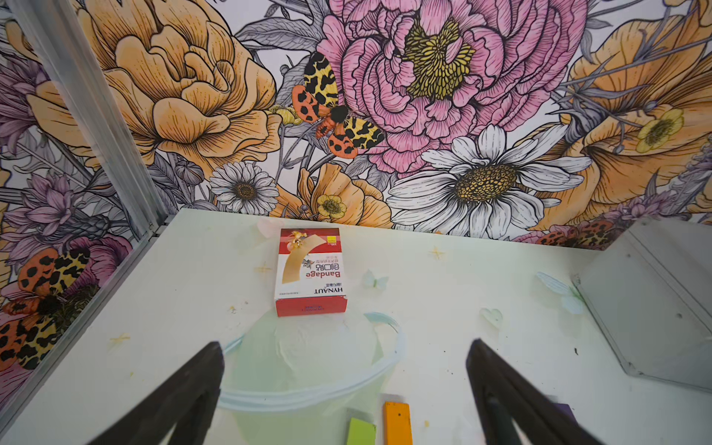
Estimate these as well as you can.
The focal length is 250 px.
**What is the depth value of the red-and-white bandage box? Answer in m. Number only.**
0.381

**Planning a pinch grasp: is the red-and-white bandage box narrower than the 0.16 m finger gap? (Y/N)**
Y

